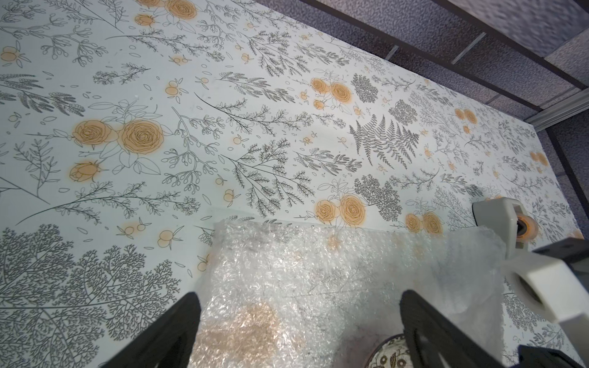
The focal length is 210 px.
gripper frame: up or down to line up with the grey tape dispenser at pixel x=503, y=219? Move the gripper down.
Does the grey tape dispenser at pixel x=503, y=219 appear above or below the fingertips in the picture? In the picture, the grey tape dispenser at pixel x=503, y=219 is above the fingertips.
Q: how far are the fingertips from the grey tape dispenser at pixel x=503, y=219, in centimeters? The gap is 40.2 centimeters.
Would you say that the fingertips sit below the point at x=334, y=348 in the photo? No.
